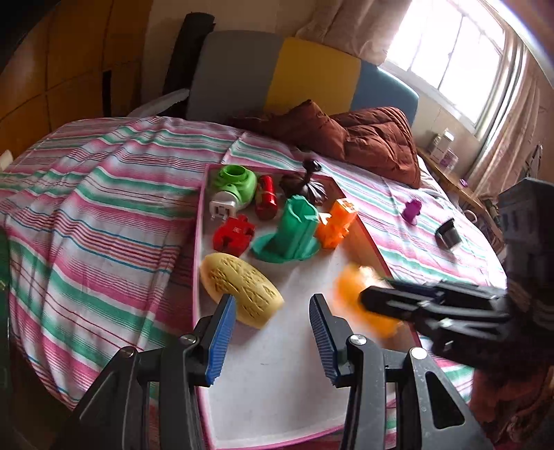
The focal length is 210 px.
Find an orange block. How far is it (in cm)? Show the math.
Pixel: (338, 223)
Edge pixels: (325, 217), (348, 233)
Apparent size = √((348 - 325)² + (233 - 217)²) = 28 px
True size ≈ 3.1 cm
Depth = focal length × true size / apparent size = 210 × 3.1 / 28 = 23.2 cm
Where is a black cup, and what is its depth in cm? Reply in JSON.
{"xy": [448, 234], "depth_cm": 34.3}
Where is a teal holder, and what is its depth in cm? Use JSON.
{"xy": [294, 230], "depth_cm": 18.7}
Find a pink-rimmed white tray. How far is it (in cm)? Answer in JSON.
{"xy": [363, 233], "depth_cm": 24.1}
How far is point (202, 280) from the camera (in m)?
0.16
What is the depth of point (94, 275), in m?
0.15
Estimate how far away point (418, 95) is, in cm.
87.6
